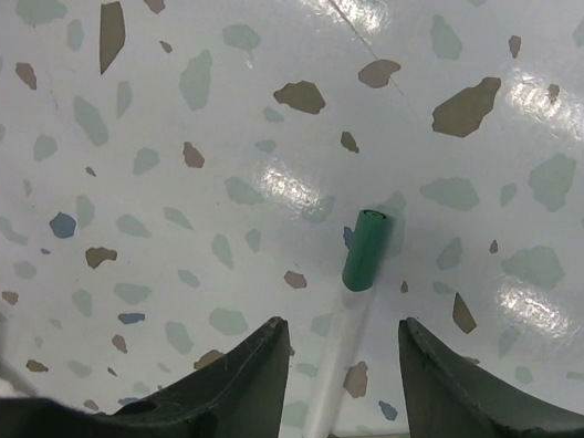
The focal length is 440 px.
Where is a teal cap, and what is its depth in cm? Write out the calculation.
Position in the image: (373, 227)
Opposite edges: (355, 291), (377, 212)
Apparent size = sqrt((377 - 355)^2 + (291 - 212)^2) = 82 px
Real size: about 3.3 cm
Distance from the camera = focal length * real size / apparent size = 440 * 3.3 / 82 = 17.7 cm
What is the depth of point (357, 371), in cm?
20.0
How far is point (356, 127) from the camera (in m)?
0.158
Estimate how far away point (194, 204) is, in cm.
18.5
